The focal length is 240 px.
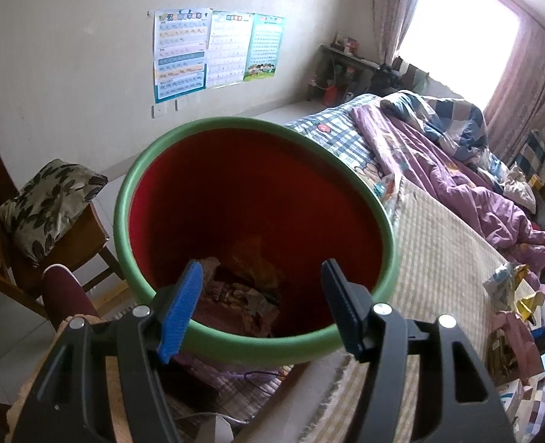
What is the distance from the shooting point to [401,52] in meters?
1.868

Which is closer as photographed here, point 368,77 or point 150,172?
point 150,172

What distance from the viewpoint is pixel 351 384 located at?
0.156 meters

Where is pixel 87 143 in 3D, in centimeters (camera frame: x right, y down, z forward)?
(-101.4, -40.5, 95.1)

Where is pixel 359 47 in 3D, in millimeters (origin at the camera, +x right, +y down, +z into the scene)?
(1079, -2054, 2137)

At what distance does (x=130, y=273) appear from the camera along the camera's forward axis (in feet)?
0.396

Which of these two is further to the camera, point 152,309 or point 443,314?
point 443,314

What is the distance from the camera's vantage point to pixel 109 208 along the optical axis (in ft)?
3.666

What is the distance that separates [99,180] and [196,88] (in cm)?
102.4

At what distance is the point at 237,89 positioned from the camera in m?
1.643

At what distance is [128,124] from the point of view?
1.112 meters

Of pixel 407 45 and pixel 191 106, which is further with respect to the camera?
pixel 407 45

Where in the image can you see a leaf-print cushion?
[47,202]

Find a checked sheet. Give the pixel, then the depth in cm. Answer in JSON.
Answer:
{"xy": [334, 135], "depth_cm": 109.1}

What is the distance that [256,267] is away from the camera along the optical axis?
32.9cm

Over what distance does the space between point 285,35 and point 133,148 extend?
5.106 feet

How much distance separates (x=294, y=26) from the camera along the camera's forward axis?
156.8 centimetres

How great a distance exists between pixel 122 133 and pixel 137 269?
54.38 inches

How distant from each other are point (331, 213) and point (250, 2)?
1694mm
